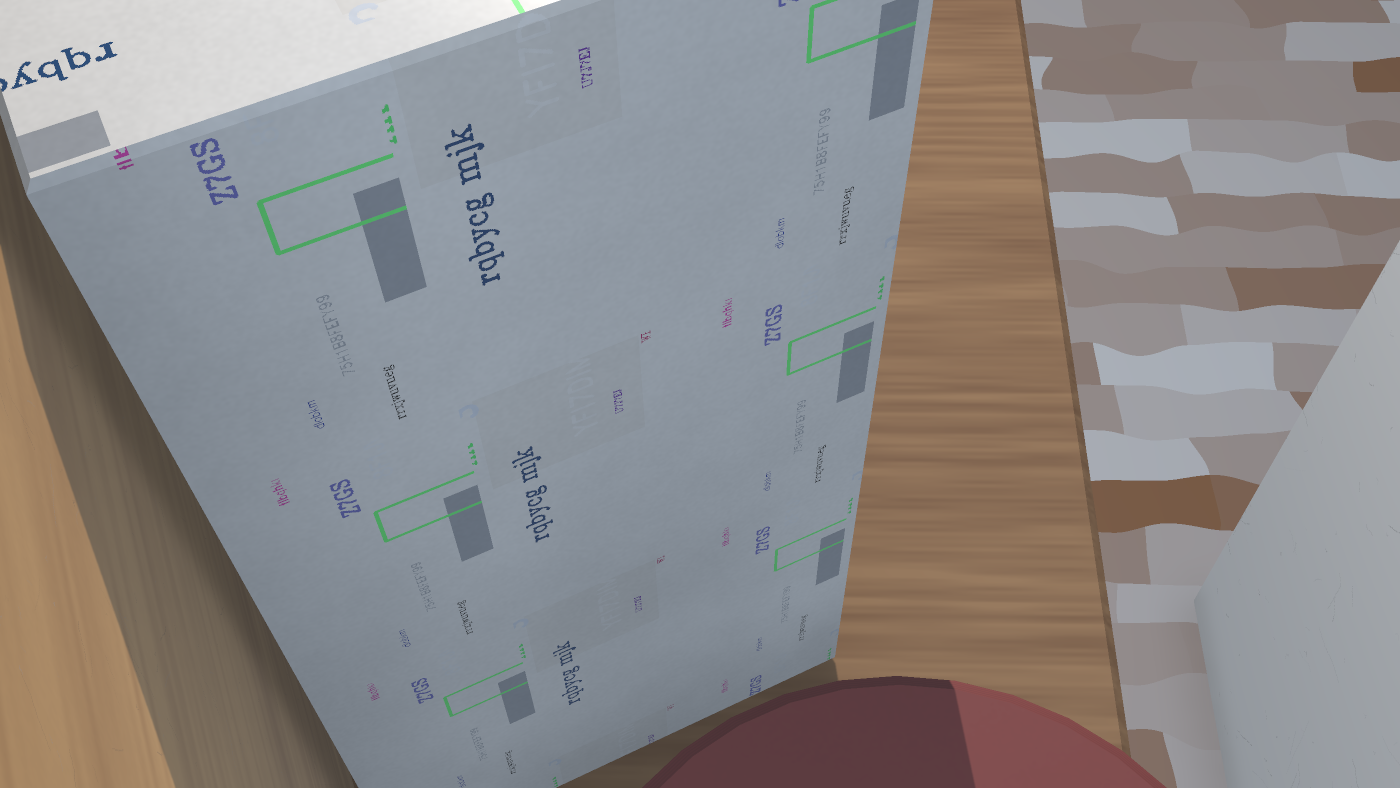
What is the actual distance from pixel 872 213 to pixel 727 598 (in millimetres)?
88

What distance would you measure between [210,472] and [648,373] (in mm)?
53

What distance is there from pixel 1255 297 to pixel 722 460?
3.887ft

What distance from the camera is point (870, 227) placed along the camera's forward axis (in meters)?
0.186

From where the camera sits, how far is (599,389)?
0.611 ft

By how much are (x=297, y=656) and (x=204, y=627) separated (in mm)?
33

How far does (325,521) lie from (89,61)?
66mm

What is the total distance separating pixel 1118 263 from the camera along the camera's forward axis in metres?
1.322

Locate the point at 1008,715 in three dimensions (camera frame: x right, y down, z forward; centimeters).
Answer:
(3.6, 3.7, 17.9)

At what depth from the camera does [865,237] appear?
0.614 feet

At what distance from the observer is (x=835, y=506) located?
0.795 ft

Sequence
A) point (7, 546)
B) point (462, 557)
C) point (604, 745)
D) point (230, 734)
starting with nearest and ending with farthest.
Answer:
1. point (7, 546)
2. point (230, 734)
3. point (462, 557)
4. point (604, 745)

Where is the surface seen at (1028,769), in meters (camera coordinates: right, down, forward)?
(0.037, 0.043, 0.175)

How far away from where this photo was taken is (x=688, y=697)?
0.276m

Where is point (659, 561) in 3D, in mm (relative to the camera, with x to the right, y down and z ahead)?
(-6, 25, 229)

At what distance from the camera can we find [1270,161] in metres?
1.385

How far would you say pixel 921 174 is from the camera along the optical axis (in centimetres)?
36.3

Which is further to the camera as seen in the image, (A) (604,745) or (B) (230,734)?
(A) (604,745)

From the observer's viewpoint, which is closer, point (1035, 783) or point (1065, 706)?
point (1035, 783)

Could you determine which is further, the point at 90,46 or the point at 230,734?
the point at 230,734

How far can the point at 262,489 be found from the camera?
0.171 meters

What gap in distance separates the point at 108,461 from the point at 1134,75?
1414mm

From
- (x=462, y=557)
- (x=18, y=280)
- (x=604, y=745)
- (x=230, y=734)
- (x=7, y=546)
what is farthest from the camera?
(x=604, y=745)
